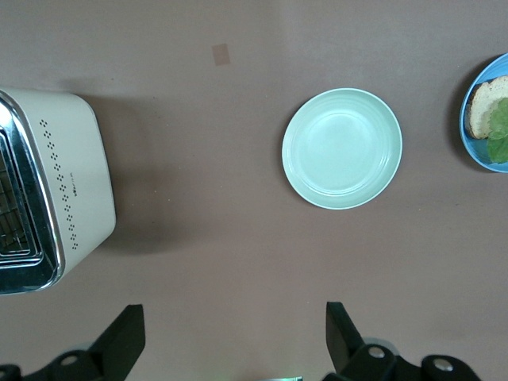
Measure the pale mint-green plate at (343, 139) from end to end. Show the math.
Real size ≈ 20.0 cm
Opposite edges: (342, 88), (342, 209)
Size in pixels = 209 - 88 = 121 px
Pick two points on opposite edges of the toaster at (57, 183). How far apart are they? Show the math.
Real size ≈ 25.0 cm
Opposite edges: (57, 93), (57, 281)
Size in pixels = 281 - 93 = 188 px
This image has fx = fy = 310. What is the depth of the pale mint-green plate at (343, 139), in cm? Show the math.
Distance from the camera = focal length * real size / size in pixels = 310 * 20.0 / 121 = 51.2 cm
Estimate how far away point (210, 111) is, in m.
0.503
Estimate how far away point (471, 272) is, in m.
0.597
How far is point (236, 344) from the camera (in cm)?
62.6
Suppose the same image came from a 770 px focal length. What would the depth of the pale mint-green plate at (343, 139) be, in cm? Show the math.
Distance from the camera = focal length * real size / size in pixels = 770 * 20.0 / 121 = 127.3 cm
